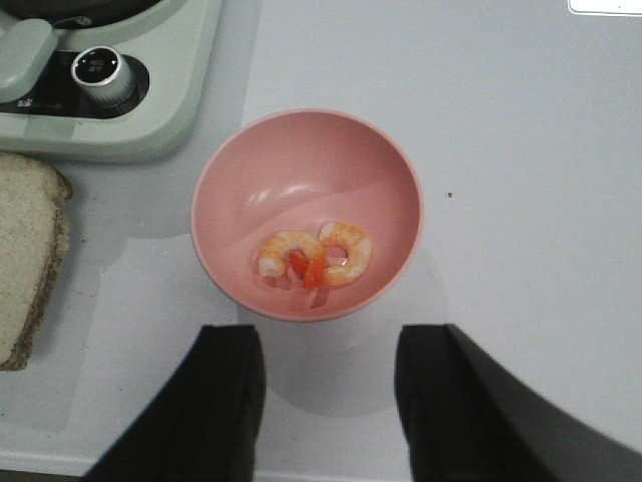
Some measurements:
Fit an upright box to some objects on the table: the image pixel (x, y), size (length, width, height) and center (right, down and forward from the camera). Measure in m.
- pink bowl: [304, 169], [0.131, 0.129, 0.059], [-0.008, -0.010, 0.315] m

